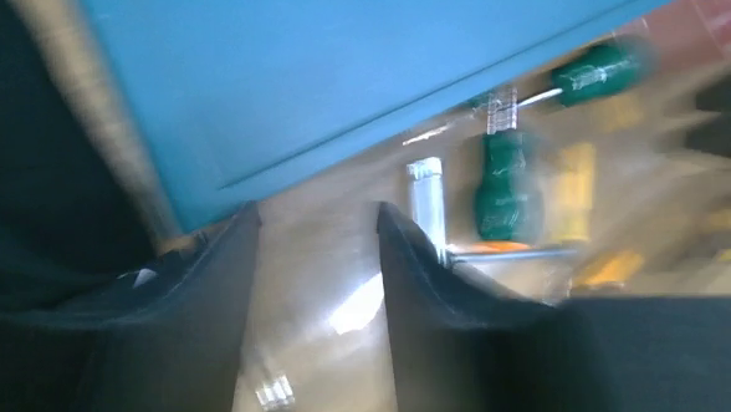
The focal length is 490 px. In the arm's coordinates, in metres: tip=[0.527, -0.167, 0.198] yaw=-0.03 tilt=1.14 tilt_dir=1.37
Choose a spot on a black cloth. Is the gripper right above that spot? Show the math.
Black cloth: pixel (36, 222)
Going straight down, the gripper lands at: (308, 214)
Error right in the image ≈ -0.103 m
Error up in the image ≈ 0.005 m
Image right, in the arm's axes = (cos(yaw), sin(yaw)) = (cos(-0.03), sin(-0.03)) = (1.000, -0.030)
Image up, in the arm's axes = (-sin(yaw), cos(yaw)) = (0.030, 1.000)
Move = error right × image right + error up × image up = -0.103 × (1.000, -0.030) + 0.005 × (0.030, 1.000) = (-0.103, 0.008) m
New position = tip + move = (0.527, -0.167) + (-0.103, 0.008) = (0.424, -0.159) m
Length of the move = √((-0.103)² + 0.008²) = 0.103 m
Lined up (within 0.02 m)? 0.103 ≥ 0.02, so no
